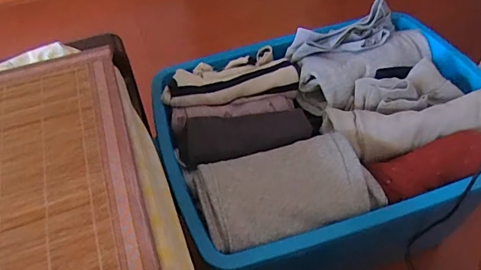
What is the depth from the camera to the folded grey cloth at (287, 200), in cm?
61.2
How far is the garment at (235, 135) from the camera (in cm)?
70.8
